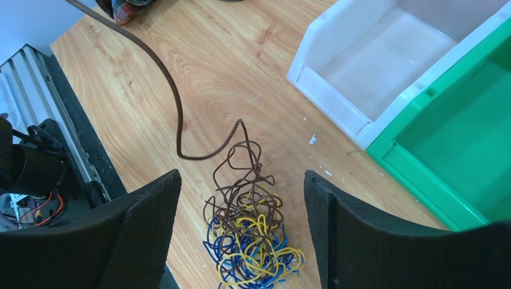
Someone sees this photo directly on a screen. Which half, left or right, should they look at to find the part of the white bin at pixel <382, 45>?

right

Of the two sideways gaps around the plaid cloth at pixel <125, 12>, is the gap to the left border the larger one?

no

